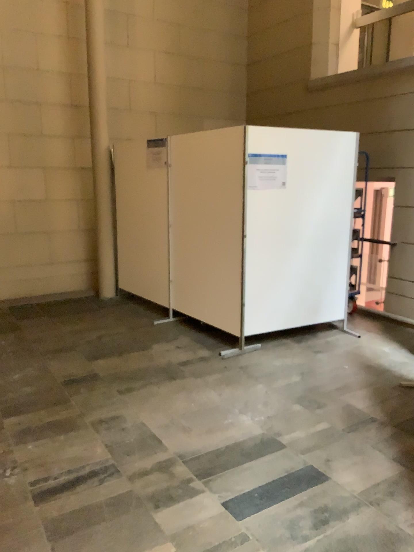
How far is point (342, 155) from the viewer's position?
4316 millimetres

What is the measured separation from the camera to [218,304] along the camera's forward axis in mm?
4297

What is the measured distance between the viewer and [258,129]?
3.92m

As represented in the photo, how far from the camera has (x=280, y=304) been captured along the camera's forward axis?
14.0 feet

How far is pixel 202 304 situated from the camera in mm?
4520

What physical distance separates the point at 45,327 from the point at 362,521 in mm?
3540

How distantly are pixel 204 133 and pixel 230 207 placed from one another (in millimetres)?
743

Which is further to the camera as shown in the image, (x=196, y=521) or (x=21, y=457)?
(x=21, y=457)

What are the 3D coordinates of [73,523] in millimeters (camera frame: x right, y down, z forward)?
(-604, 1120, 2074)

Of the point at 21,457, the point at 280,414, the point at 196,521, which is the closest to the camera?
the point at 196,521

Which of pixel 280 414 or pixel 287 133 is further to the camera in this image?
pixel 287 133

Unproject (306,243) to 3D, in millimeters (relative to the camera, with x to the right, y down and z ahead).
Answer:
(912, -285, 4289)

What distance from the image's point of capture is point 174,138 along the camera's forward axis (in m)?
4.61

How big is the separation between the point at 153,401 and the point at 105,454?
0.66 m

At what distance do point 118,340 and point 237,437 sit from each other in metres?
1.95

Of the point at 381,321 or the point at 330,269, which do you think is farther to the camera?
the point at 381,321

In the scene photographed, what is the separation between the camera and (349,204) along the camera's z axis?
448 cm

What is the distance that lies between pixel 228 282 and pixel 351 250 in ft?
5.04

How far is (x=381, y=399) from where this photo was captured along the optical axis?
3207 millimetres

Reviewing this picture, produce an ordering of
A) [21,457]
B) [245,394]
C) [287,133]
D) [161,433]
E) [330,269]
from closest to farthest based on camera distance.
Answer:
[21,457], [161,433], [245,394], [287,133], [330,269]

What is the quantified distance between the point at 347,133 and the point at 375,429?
2.76 m

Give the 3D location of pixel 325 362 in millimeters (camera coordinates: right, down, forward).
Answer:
(985, 735, 3865)

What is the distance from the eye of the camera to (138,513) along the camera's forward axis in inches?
84.1
